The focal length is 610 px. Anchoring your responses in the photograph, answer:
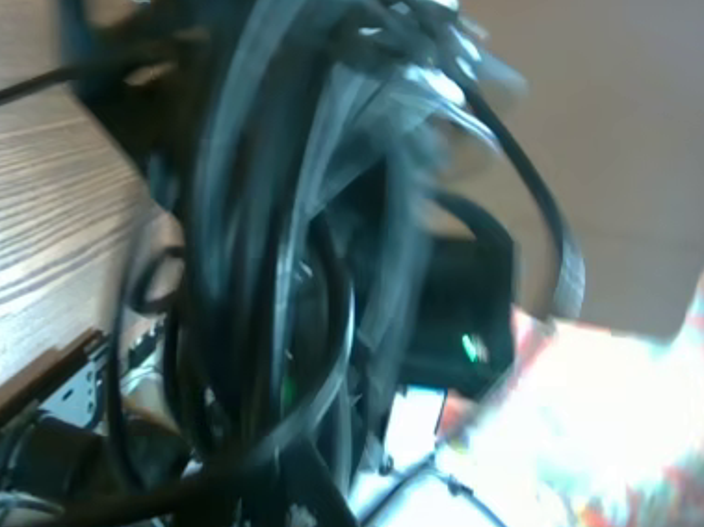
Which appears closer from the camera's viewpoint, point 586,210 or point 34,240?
point 34,240

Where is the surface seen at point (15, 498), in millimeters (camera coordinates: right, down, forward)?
(-264, 185, 448)

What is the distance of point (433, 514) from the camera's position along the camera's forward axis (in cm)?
34.7

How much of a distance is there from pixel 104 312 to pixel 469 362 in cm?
45.6

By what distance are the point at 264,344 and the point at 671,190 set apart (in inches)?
33.32

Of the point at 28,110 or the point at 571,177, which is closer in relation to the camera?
the point at 28,110

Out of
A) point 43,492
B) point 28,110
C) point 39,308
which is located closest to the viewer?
point 28,110

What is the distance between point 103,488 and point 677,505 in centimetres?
280.6

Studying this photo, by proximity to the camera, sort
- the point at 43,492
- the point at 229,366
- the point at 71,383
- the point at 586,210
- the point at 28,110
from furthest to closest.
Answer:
the point at 586,210
the point at 71,383
the point at 43,492
the point at 28,110
the point at 229,366

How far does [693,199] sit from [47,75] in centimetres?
77.5

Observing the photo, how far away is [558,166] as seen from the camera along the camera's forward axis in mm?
831

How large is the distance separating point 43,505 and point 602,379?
2397 mm

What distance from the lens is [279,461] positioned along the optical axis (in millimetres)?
78

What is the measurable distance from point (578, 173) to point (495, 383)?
654mm

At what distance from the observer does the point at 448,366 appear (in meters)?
0.248

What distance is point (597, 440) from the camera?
260.6cm

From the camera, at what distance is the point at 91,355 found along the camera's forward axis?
0.567 meters

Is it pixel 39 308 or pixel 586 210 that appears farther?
pixel 586 210

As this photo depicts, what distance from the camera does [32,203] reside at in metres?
0.439

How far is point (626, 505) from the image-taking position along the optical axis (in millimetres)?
2701

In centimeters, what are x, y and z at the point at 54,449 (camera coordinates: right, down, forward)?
(-23.2, 14.6, 44.9)

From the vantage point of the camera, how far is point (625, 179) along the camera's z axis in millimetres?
827

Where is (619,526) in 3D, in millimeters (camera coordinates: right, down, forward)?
(1110, 1104, 2743)
